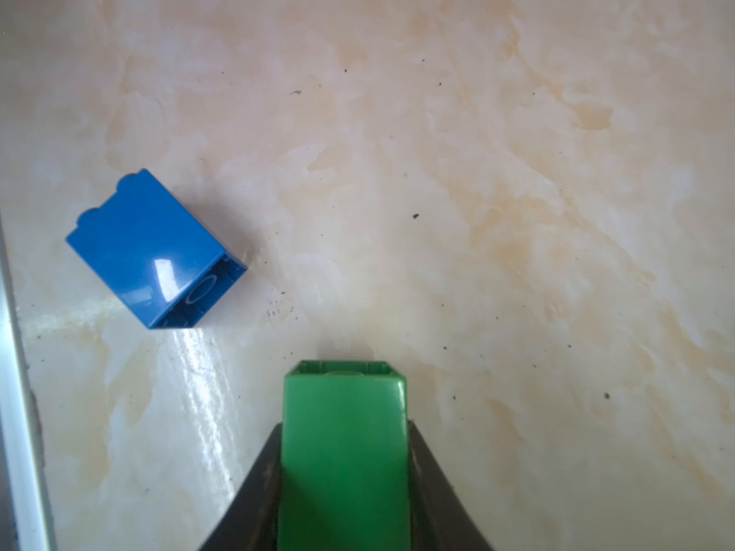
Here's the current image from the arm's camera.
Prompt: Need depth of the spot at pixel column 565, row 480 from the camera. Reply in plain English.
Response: Roughly 136 millimetres.

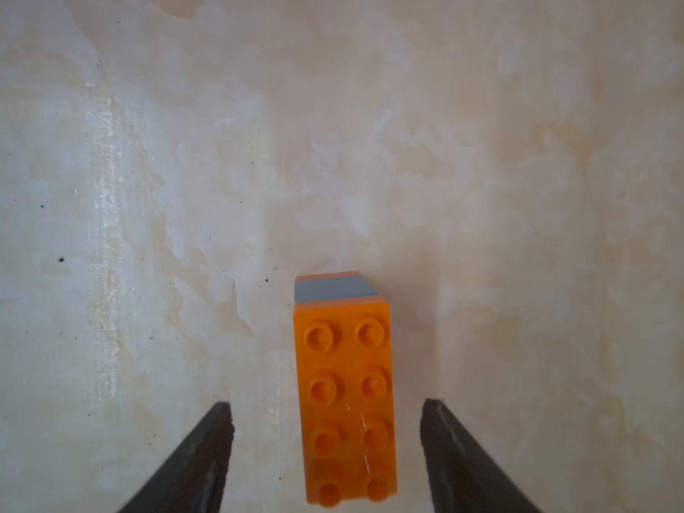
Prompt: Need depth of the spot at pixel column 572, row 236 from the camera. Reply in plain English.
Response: Roughly 179 millimetres.

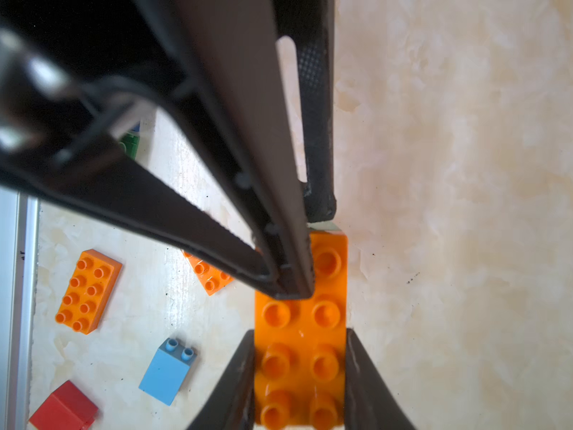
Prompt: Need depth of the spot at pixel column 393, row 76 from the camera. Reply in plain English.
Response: Roughly 207 millimetres.

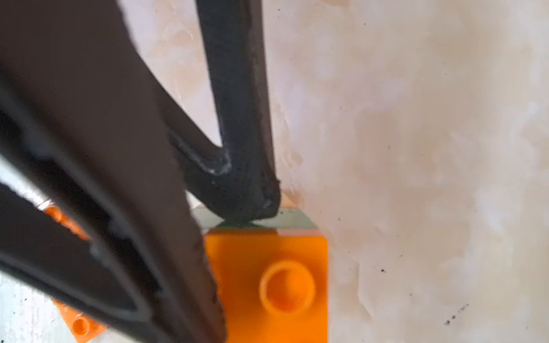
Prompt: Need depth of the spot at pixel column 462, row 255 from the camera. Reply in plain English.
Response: Roughly 225 millimetres.

